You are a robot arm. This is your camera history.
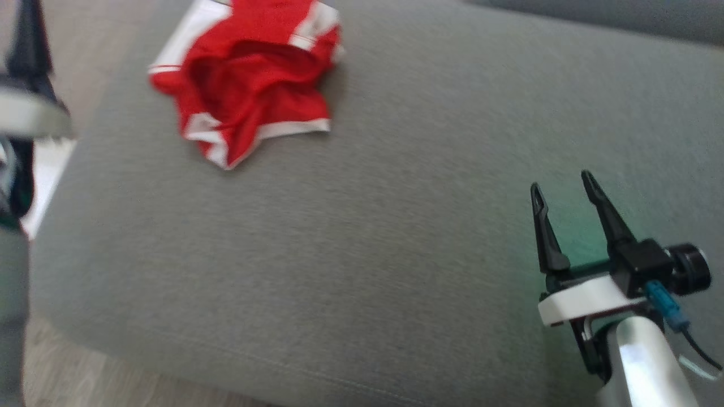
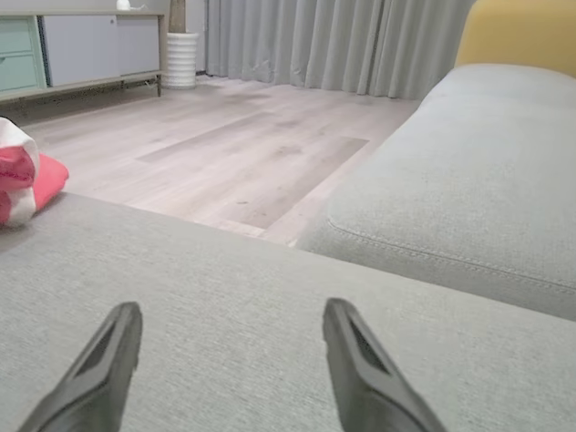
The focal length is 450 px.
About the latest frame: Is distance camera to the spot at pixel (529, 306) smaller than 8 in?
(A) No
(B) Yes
A
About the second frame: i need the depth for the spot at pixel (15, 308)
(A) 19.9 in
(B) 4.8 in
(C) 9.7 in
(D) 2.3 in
C
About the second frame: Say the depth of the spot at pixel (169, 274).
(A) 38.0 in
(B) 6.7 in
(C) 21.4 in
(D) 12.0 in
D
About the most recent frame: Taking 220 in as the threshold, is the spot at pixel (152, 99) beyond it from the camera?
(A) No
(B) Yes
A
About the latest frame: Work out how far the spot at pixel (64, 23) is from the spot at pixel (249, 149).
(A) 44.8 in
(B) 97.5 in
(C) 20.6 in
A
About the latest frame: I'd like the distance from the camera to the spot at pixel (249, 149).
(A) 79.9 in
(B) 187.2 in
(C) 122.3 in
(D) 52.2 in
A
